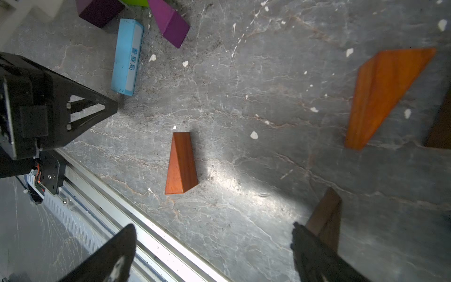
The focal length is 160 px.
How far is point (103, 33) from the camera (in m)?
0.24
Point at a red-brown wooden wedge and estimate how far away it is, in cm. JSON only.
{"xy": [181, 166], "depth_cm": 16.4}
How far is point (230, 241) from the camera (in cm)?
17.5
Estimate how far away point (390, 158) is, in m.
0.12
